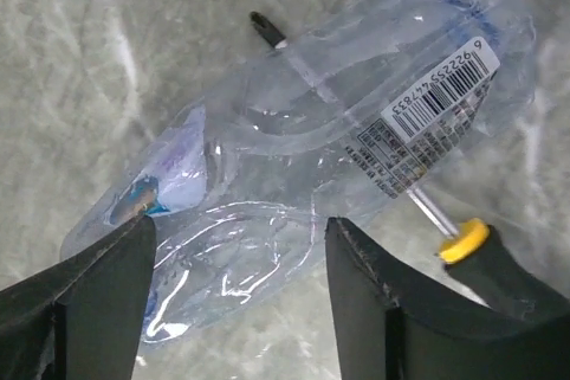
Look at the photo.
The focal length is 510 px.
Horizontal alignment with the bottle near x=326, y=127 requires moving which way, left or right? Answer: Right.
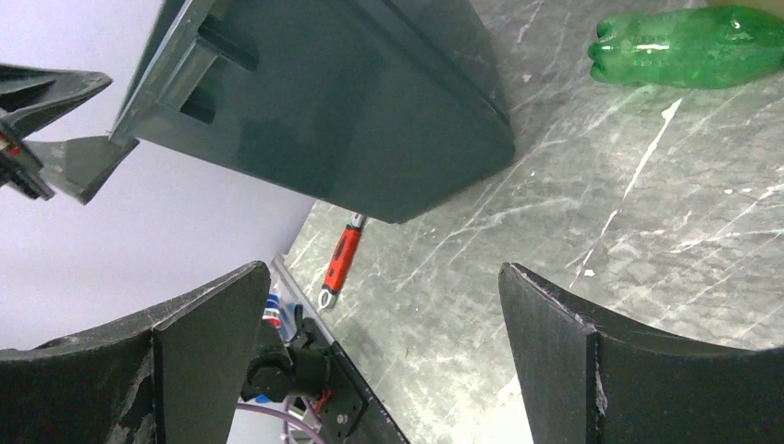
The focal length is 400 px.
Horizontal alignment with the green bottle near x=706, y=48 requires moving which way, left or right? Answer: Right.
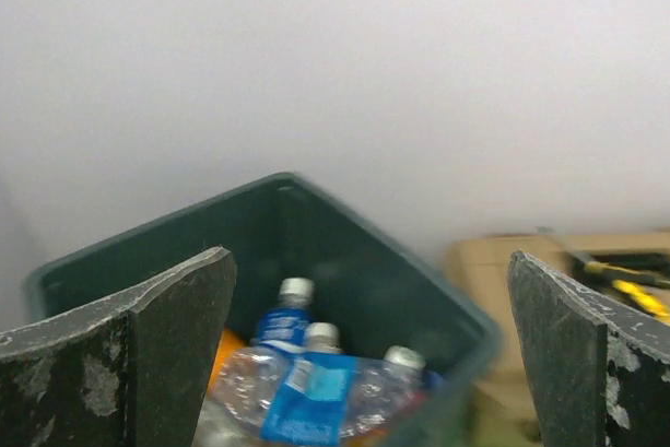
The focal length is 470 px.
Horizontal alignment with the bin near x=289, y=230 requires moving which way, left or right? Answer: Left.
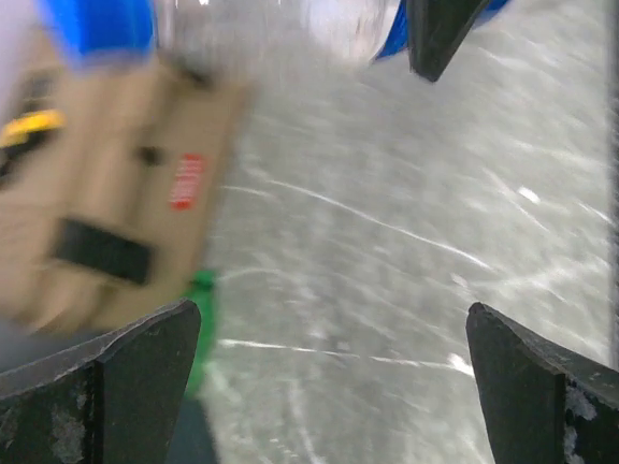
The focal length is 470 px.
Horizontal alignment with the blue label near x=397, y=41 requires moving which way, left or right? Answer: Right.
